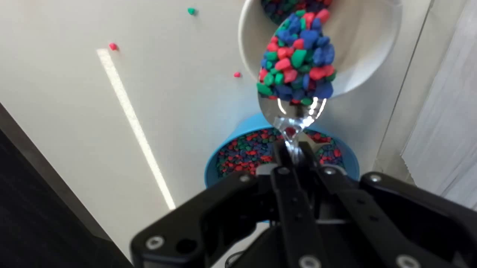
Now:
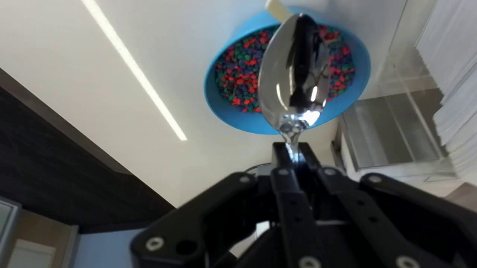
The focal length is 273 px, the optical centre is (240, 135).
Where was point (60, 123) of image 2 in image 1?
[51, 177]
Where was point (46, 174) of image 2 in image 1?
[20, 229]
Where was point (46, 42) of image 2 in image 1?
[69, 112]
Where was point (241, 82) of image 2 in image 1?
[240, 168]
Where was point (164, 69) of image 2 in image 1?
[170, 147]
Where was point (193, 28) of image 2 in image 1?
[203, 116]
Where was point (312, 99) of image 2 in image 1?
moved
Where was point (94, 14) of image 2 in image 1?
[118, 96]
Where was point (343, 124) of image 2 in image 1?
hidden
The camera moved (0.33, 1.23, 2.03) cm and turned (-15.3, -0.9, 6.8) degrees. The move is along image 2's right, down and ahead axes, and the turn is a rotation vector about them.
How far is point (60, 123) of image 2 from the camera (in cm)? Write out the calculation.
In image 1: (51, 177)
Lens distortion: small
With the camera's turn undone = (51, 177) rotated by (15.3, 0.9, -6.8) degrees = (62, 125)
Parallax in x = 62 − 60 = 2 px, too small to triangulate
Estimated depth ≈ 209.9 cm
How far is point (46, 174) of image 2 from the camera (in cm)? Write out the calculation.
In image 1: (20, 229)
Lens distortion: small
With the camera's turn undone = (20, 229) rotated by (15.3, 0.9, -6.8) degrees = (48, 175)
Parallax in x = 48 − 46 = 2 px, too small to triangulate
Estimated depth ≈ 265.9 cm
